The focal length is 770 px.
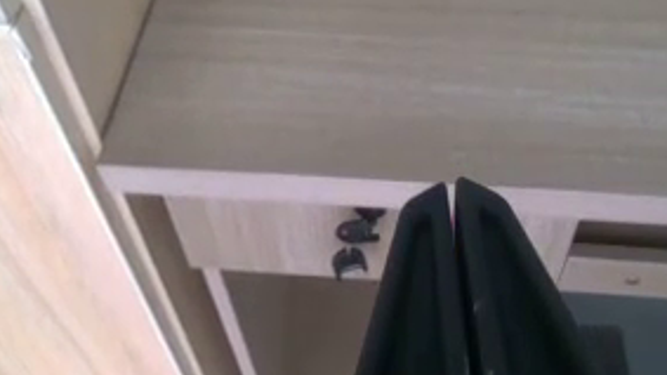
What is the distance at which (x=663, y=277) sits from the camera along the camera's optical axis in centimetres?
57.4

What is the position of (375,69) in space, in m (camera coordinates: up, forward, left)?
(0.082, 0.551, -0.030)

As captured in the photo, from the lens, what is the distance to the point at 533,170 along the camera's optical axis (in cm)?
49.0

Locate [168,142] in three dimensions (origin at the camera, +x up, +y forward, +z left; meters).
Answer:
(0.029, 0.519, 0.108)

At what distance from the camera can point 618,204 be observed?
482 mm

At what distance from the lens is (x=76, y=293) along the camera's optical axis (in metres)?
0.653

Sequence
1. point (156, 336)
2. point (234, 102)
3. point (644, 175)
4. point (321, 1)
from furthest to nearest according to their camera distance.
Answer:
point (156, 336) → point (321, 1) → point (234, 102) → point (644, 175)

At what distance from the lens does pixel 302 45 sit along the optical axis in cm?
56.9

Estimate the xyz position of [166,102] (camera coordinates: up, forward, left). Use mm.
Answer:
(57, 540, 114)

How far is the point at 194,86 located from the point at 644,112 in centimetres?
30.9

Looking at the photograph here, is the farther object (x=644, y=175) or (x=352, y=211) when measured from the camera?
(x=352, y=211)

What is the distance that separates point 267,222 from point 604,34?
282 mm

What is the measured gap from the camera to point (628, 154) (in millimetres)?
496

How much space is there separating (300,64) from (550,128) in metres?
0.179

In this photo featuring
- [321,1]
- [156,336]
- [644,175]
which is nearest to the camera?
[644,175]

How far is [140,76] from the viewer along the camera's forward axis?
1.826 feet

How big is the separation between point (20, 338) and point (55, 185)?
0.260 meters

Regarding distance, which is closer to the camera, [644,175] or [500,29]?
[644,175]

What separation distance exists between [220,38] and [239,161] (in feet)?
0.381

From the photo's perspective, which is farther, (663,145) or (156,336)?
(156,336)

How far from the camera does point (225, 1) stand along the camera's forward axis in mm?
601

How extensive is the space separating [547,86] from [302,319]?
0.645 meters

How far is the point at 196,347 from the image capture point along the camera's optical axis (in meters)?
0.775
